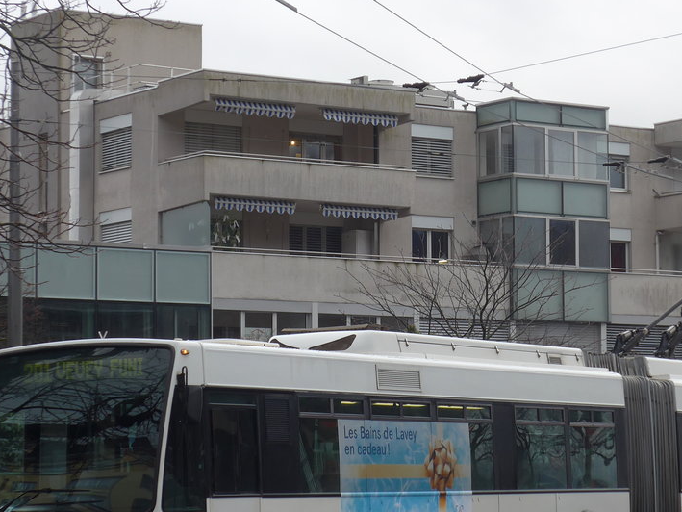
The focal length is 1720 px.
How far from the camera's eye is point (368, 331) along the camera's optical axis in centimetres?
1806

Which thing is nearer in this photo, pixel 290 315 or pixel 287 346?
pixel 287 346

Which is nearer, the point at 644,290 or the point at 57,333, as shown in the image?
the point at 57,333

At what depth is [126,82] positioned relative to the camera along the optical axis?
49.6m

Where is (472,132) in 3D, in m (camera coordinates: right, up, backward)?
(3.79, 3.56, -49.37)

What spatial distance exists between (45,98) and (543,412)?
31.7 m

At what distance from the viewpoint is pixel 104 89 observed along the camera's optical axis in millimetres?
49281

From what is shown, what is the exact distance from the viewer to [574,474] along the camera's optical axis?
66.8ft

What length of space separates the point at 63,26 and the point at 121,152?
30.8 meters

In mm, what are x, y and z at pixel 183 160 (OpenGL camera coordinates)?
(-4014, 2437, -43983)

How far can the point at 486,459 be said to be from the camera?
18.9m

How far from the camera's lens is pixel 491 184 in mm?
48517

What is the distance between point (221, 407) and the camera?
51.4 ft

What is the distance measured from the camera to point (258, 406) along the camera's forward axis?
52.7 ft

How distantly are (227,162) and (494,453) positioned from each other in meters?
25.1

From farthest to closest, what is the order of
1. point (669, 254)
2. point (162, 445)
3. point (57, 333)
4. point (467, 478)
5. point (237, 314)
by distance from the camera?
point (669, 254) > point (237, 314) > point (57, 333) > point (467, 478) > point (162, 445)

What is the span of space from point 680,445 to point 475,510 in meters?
4.82

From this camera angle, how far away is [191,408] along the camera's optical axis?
49.9 feet

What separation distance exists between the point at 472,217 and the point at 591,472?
28.5 m

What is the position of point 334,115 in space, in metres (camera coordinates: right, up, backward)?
(-0.18, 3.68, -45.31)

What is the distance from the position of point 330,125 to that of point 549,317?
8.03m

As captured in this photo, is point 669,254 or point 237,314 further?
point 669,254

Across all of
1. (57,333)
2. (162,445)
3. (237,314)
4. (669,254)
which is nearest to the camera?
(162,445)
